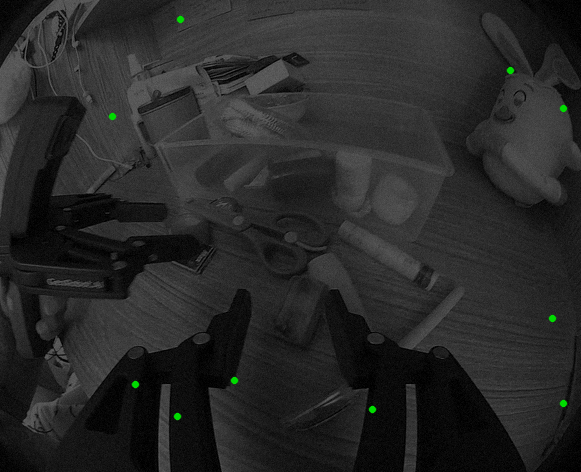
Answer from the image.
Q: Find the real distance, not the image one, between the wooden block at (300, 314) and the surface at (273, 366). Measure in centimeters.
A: 3.7 cm
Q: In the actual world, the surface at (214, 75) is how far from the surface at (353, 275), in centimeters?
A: 33.8 cm
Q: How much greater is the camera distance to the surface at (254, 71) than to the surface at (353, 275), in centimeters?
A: 10.8 cm
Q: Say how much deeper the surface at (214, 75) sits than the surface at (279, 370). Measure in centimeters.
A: 14.4 cm
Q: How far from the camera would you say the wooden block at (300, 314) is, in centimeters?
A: 12.2 cm
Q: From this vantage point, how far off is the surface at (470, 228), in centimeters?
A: 16.5 cm
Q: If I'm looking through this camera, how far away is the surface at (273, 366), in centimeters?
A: 11.9 cm
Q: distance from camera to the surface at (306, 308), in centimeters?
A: 12.2 cm
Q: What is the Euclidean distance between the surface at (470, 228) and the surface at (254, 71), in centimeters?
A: 34.4 cm
